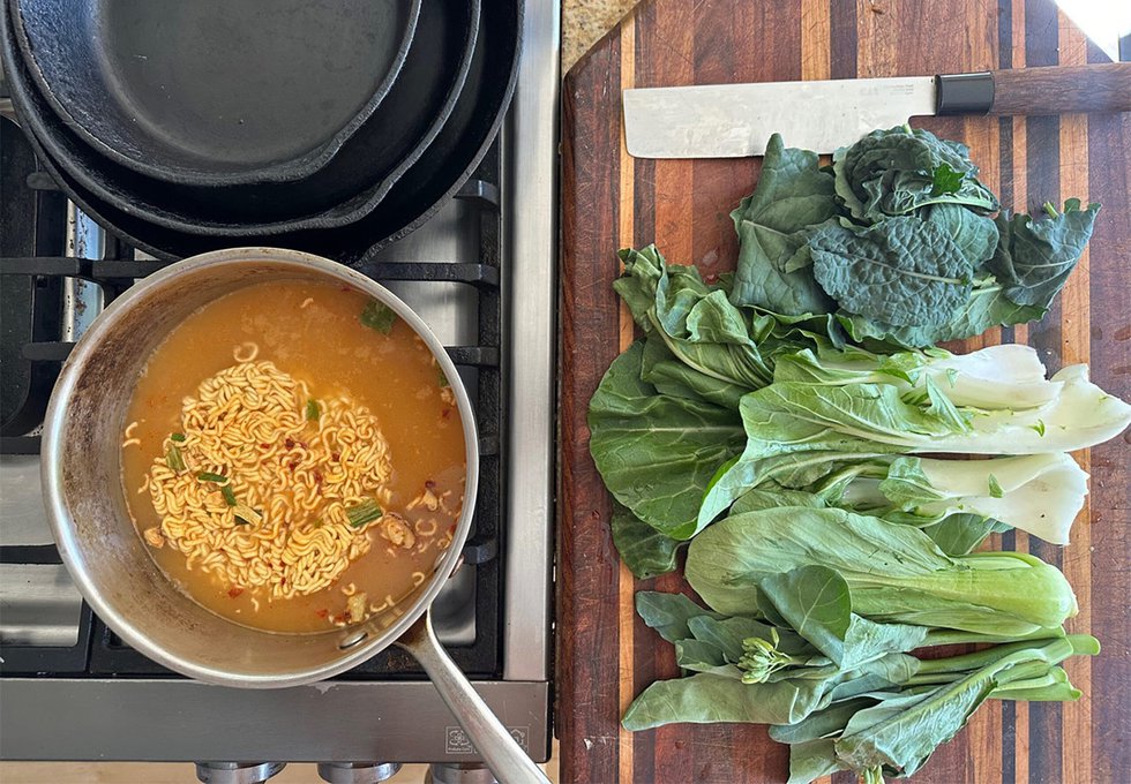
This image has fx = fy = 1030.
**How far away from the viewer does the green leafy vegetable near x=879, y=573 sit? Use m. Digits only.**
0.544

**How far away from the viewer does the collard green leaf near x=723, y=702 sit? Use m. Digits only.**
0.551

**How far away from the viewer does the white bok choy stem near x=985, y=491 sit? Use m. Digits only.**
0.552

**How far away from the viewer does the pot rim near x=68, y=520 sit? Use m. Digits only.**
0.486

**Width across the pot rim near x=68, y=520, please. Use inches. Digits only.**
7.9

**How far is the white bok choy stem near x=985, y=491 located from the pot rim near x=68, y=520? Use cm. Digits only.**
46.4

